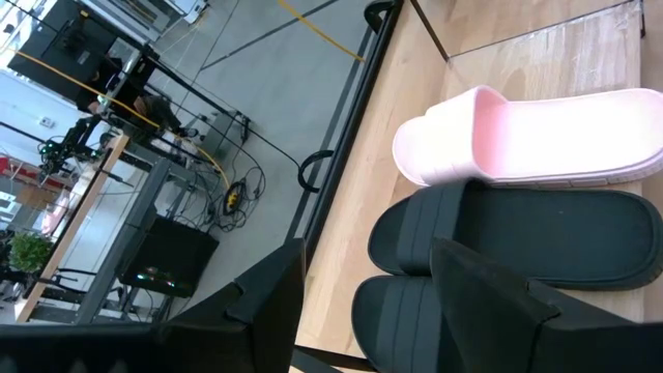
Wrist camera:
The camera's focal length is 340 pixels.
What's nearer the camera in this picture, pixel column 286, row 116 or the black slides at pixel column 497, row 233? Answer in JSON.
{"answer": "black slides at pixel column 497, row 233"}

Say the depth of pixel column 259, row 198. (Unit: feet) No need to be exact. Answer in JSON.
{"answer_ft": 8}

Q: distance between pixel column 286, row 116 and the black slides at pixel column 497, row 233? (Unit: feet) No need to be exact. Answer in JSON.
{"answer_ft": 8}

